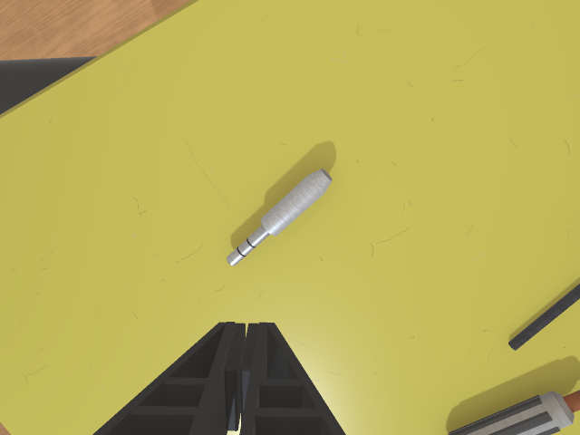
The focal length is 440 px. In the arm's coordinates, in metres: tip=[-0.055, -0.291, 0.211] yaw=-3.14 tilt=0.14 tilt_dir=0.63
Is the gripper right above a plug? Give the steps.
Plug: at (285, 212)
Going straight down, the gripper lands at: (298, 196)
Gap right in the picture ≈ -0.006 m
Gap up in the picture ≈ -0.008 m
Picture right, in the arm's axes = (cos(yaw), sin(yaw)) = (cos(-3.14), sin(-3.14)) = (-1.000, -0.002)
Picture up, in the arm's axes = (-sin(yaw), cos(yaw)) = (0.002, -1.000)
Move = gap right · picture right + gap up · picture up = -0.006 · (-1.000, -0.002) + (-0.008) · (0.002, -1.000) = (0.006, 0.008) m
Target = tip + move = (-0.055, -0.291) + (0.006, 0.008) = (-0.049, -0.283) m
Distance to move = √(0.006² + 0.008²) = 0.010 m
Lined up (within 0.02 m)? 0.010 < 0.02, so yes
